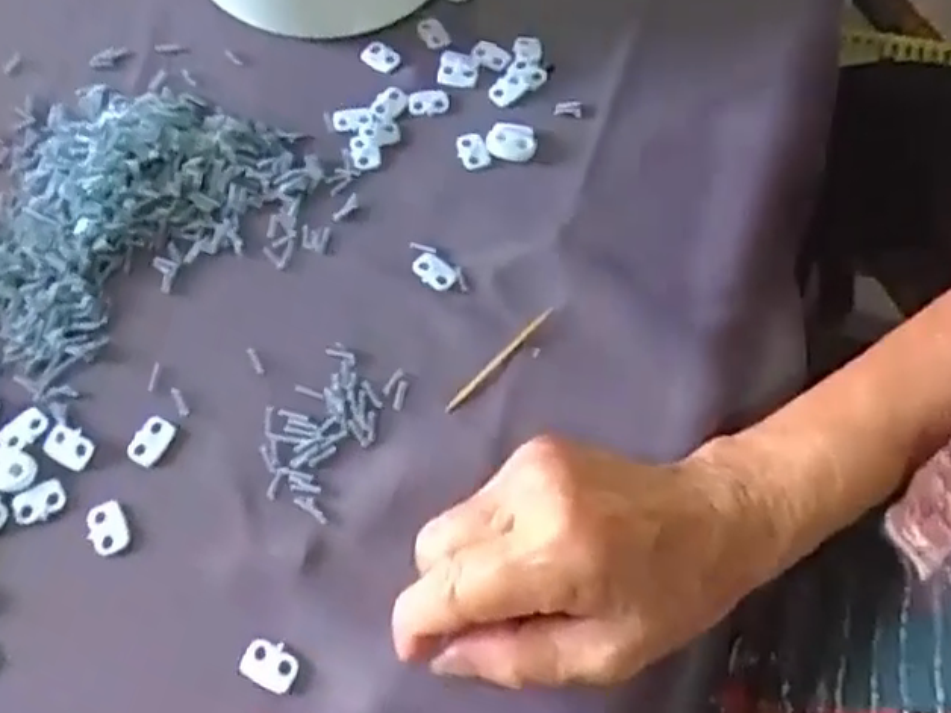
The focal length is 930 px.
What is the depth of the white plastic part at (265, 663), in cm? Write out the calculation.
Endpoints: (243, 652), (297, 679)
Physical span ≈ 2.1 cm
Span in pixels = √((297 − 243)² + (679 − 652)²) = 60 px
Depth = focal length × physical span ÷ span in pixels = 930 × 2.1 ÷ 60 = 32.5 cm
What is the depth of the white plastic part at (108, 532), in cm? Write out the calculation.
Endpoints: (109, 500), (109, 557)
Physical span ≈ 2.1 cm
Span in pixels = 557 − 500 = 57 px
Depth = focal length × physical span ÷ span in pixels = 930 × 2.1 ÷ 57 = 34.3 cm
